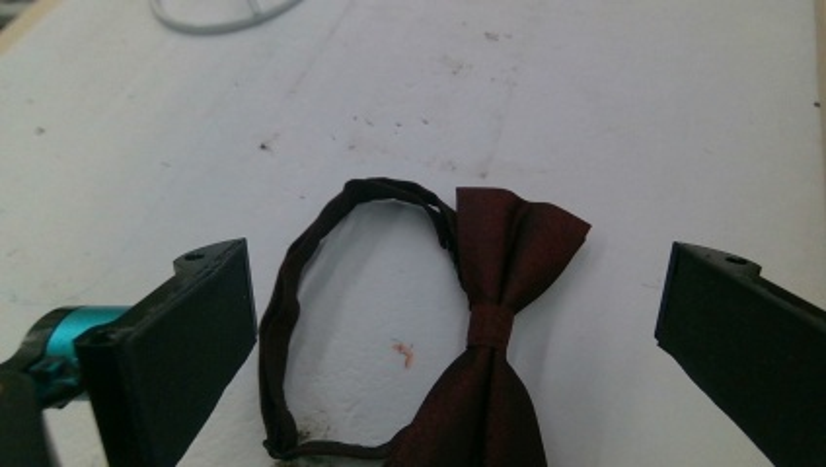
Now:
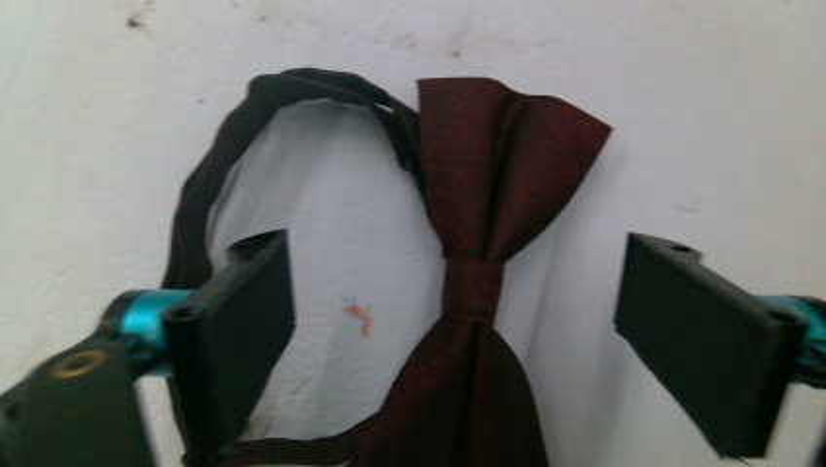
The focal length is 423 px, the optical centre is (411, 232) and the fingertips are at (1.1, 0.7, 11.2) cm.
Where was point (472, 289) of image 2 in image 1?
[489, 323]
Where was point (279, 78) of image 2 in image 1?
[364, 182]
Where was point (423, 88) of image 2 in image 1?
[460, 193]
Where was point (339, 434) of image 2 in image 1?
[380, 446]
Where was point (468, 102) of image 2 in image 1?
[490, 203]
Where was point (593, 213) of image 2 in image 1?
[580, 286]
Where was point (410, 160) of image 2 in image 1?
[448, 241]
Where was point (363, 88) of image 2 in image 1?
[420, 191]
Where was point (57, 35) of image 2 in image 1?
[212, 152]
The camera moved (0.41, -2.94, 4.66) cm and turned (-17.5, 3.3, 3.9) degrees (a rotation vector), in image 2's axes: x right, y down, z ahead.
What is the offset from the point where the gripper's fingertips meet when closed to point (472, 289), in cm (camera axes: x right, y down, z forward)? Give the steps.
Same point in image 1: (489, 323)
Lens distortion: small
With the camera's turn undone = (489, 323) rotated by (17.5, -3.3, -3.9) degrees = (464, 188)
Parallax in y = 188 - 289 = -101 px
Pixels from centre = 188 - 232 = -44 px
Depth = (focal length · move down - pixels from centre · move ahead) / parallax = (423 · (-2.94) - (-44) · 4.66) / (-101) = (-1243.62 - (-205.04)) / (-101) = -1038.58 / (-101) = 10.3 cm
Right of the camera = (x - centre x) · depth / focal length = (472 - 411) · 10.3 / 423 = 1.5 cm
Down from the camera = (y - centre y) · depth / focal length = (289 - 232) · 10.3 / 423 = 1.4 cm
From the fingertips = (right, down, depth) - fingertips = (1.5, 1.4, 10.3) - (1.1, 0.7, 11.2) = (0.4, 0.7, -0.9) cm
If I closed now, would that point be between the fingertips? yes
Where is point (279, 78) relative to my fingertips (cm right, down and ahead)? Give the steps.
Same point in image 1: (364, 182)
Lens distortion: small
With the camera's turn undone = (364, 182) rotated by (17.5, -3.3, -3.9) degrees = (325, 45)
Parallax in x = 325 - 279 = 46 px
Pixels from centre = 325 - 411 = -86 px
Depth = (focal length · move right - pixels from centre · move ahead) / parallax = (423 · 0.41 - (-86) · 4.66) / 46 = (173.43 - (-400.76)) / 46 = 574.19 / 46 = 12.5 cm
Right of the camera = (x - centre x) · depth / focal length = (279 - 411) · 12.5 / 423 = -3.9 cm
Down from the camera = (y - centre y) · depth / focal length = (78 - 232) · 12.5 / 423 = -4.6 cm
From the fingertips = (right, down, depth) - fingertips = (-3.9, -4.6, 12.5) - (1.1, 0.7, 11.2) = (-5.0, -5.3, 1.3) cm
If I closed now, would that point be between the fingertips? no
